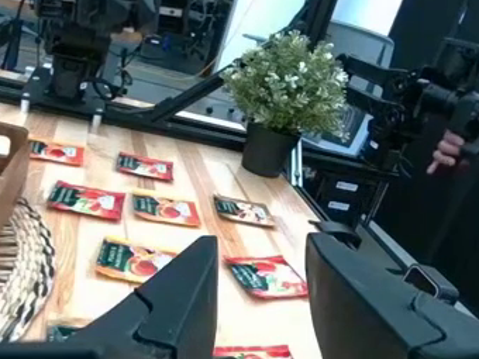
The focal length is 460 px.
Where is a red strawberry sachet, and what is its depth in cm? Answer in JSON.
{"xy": [75, 199], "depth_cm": 47.7}
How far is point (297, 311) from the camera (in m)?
0.417
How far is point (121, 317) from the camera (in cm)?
6.6
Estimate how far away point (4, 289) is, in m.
0.326
